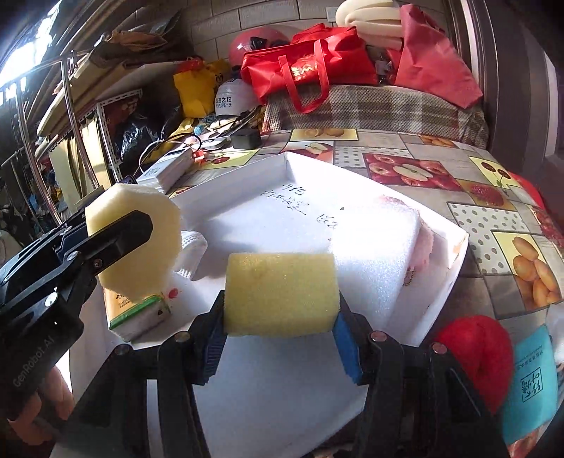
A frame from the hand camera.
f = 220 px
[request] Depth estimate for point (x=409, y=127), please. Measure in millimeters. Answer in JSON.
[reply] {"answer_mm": 502}
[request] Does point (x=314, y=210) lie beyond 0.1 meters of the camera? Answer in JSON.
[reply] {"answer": true}
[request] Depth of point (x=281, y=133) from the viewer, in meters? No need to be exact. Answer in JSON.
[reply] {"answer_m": 0.50}
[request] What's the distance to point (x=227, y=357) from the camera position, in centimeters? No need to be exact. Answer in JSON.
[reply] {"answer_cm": 13}
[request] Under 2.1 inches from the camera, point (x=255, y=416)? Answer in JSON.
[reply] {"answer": false}
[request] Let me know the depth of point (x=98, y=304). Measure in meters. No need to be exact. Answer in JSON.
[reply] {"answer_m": 0.16}
